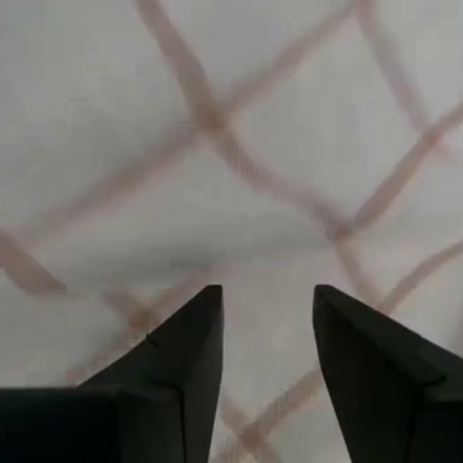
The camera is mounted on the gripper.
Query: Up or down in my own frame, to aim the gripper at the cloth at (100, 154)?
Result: up
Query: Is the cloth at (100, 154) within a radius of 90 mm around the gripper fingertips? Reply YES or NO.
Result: YES
